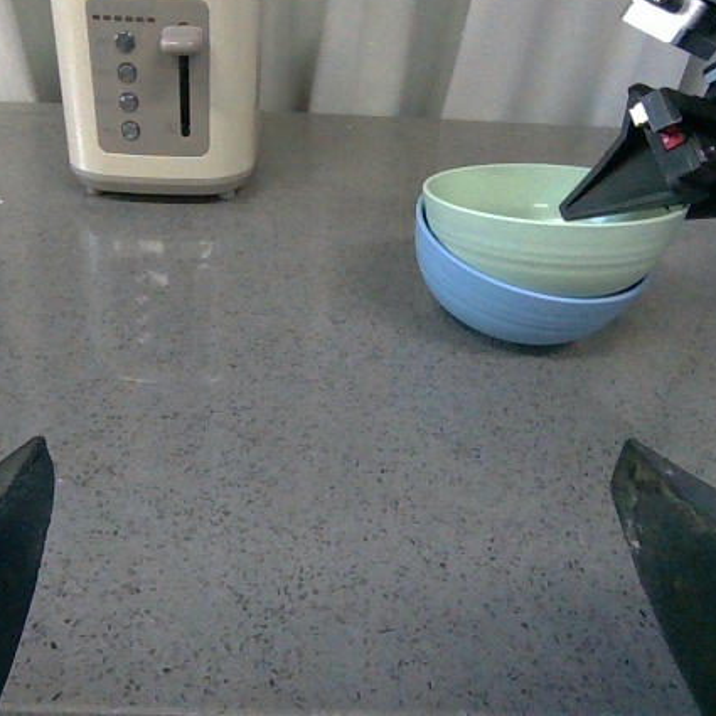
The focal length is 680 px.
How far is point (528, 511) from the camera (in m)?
0.285
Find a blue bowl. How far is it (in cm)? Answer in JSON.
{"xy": [509, 312], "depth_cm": 36.0}
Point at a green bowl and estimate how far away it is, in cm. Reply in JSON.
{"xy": [551, 256], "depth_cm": 34.2}
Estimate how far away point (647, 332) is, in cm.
41.0
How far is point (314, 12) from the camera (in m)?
0.740
